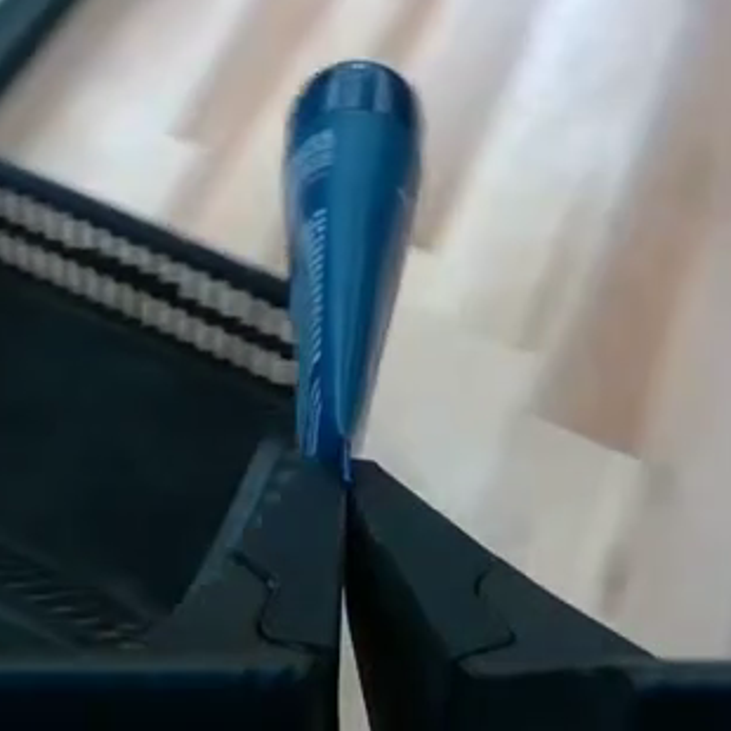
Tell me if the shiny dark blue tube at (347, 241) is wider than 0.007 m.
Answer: yes
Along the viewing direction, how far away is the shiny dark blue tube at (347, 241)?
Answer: 12.0 cm
